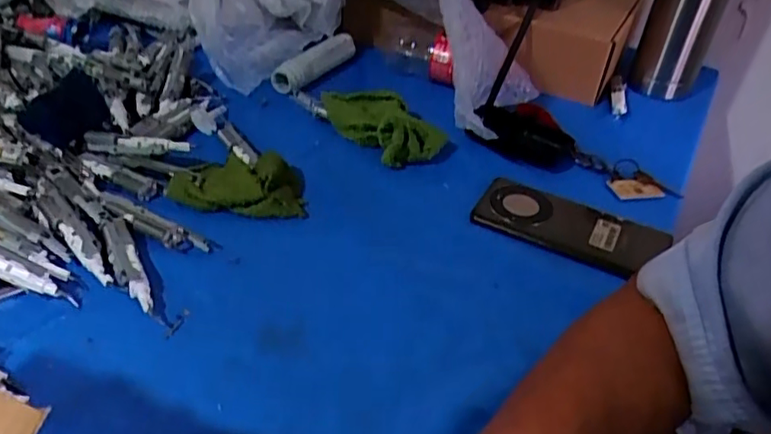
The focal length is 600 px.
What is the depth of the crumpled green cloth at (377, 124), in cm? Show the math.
Edge pixels: (325, 92), (427, 161)
Real size: about 12.5 cm
Apparent size = sqrt((427 - 325)^2 + (161 - 92)^2) = 123 px
Distance from the camera = focal length * real size / apparent size = 600 * 12.5 / 123 = 61.0 cm
